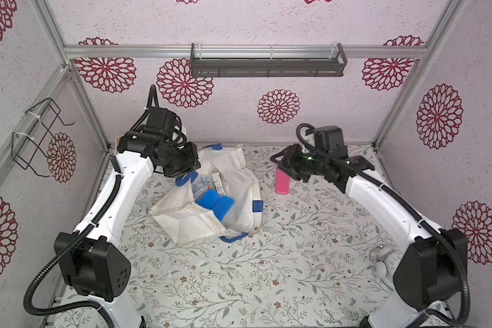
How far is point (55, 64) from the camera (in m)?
0.943
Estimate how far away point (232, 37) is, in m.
0.926
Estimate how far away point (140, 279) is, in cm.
87.7
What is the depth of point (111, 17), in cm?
87.7
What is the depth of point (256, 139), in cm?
127.8
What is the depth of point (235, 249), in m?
0.944
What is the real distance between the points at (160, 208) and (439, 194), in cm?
89.6
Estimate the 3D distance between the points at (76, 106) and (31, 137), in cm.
34.8
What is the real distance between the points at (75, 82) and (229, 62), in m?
0.545
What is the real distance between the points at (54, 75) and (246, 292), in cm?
90.7
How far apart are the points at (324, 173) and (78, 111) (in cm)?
93.0
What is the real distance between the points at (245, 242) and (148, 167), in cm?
51.0
